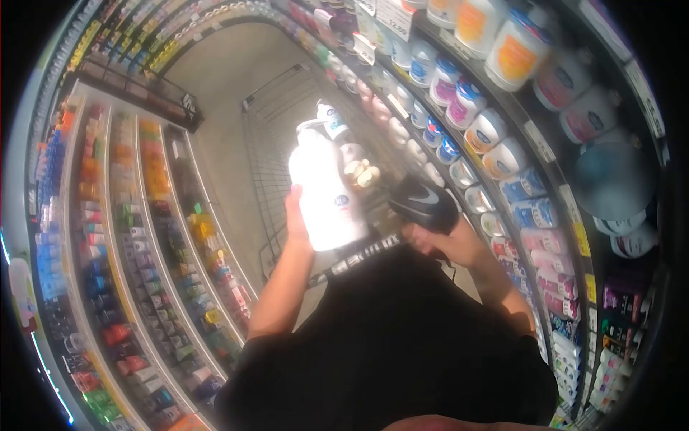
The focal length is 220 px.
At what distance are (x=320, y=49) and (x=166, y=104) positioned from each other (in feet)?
4.66

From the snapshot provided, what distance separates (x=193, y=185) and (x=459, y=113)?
5.710ft

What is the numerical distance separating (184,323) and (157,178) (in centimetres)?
99.3

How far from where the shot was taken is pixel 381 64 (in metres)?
0.70

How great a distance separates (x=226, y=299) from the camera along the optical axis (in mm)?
1252

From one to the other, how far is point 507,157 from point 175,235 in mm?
1589

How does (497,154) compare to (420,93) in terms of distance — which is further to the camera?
(420,93)

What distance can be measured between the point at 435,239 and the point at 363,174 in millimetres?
572

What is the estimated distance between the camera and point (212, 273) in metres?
1.23

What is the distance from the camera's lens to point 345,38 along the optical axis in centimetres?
82.3

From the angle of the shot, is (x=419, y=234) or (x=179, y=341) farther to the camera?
(x=179, y=341)

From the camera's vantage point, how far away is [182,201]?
1.29 metres

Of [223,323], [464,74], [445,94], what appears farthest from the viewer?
[223,323]

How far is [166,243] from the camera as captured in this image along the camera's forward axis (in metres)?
0.98

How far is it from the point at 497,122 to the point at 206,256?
162.9 centimetres

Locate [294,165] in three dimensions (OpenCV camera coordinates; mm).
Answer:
(-73, -80, 358)

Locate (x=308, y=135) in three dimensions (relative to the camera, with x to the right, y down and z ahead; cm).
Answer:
(-5.0, -13.4, 35.9)

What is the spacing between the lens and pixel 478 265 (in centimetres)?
28.2

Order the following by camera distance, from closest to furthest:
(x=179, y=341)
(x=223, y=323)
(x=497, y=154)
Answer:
(x=497, y=154), (x=179, y=341), (x=223, y=323)

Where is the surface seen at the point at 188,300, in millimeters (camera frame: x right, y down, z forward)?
(-823, 477, 946)

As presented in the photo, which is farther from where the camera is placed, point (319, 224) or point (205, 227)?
point (205, 227)

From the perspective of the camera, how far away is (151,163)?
3.648 ft

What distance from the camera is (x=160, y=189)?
111.7 cm
